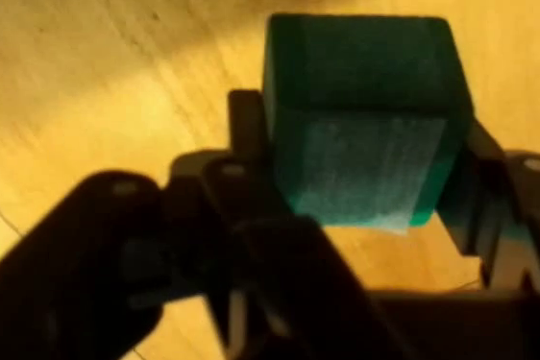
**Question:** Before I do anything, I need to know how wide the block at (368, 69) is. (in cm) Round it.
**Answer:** Close to 4 centimetres.

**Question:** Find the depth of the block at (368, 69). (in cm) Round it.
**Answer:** The block at (368, 69) sits about 14 centimetres away.

